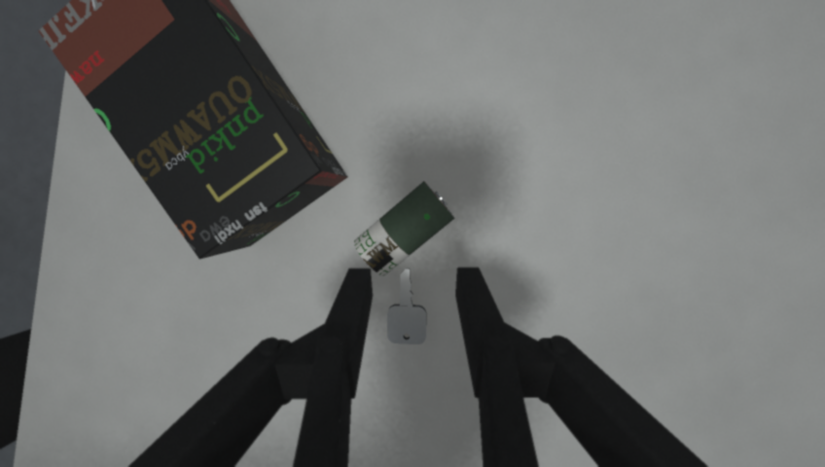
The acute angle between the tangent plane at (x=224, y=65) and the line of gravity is 90 degrees.
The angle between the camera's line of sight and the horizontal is 82 degrees.
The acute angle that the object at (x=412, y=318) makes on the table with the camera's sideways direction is 89 degrees.
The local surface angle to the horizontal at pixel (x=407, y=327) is 0 degrees.
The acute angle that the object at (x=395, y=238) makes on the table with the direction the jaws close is 40 degrees.
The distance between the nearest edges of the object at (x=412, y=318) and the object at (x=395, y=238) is 0.8cm.
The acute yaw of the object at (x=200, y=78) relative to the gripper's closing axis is 57 degrees.
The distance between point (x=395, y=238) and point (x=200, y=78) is 11.4cm.
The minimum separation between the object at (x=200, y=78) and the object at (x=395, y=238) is 3.1cm.
